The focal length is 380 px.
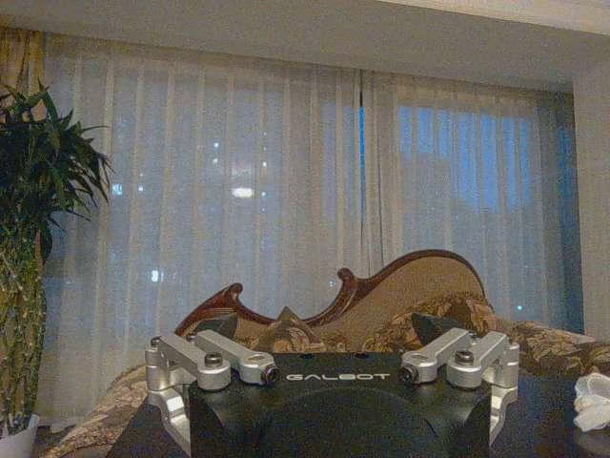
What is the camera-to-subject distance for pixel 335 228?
263.9 cm

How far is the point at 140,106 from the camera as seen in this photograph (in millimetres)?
2444

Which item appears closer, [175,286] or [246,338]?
[246,338]

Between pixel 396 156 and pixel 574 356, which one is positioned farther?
pixel 396 156

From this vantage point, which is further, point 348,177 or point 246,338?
point 348,177

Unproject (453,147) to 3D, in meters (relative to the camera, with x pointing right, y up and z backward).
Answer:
(1.134, 0.666, -2.893)

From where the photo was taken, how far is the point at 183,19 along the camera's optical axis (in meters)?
2.021

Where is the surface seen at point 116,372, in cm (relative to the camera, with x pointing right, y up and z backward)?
(-117.2, -85.8, -230.1)

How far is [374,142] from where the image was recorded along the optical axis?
2.762m

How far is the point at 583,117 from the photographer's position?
7.980ft

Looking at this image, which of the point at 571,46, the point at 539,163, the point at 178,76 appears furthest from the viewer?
the point at 539,163

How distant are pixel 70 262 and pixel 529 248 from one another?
3.251m

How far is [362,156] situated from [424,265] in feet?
3.407

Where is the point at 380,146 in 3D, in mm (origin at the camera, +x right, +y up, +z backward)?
(548, 643, -2771)

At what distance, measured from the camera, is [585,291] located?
93.85 inches

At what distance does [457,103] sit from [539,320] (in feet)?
5.830

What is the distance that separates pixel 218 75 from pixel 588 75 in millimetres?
2428

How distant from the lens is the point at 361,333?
1842mm

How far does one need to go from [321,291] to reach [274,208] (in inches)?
25.87

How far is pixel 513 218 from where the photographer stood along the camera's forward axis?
291.6 cm

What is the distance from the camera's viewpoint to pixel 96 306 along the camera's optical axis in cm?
231.3

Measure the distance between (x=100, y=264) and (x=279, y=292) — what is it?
114.8 cm

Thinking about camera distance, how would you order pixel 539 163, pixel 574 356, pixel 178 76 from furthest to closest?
1. pixel 539 163
2. pixel 178 76
3. pixel 574 356
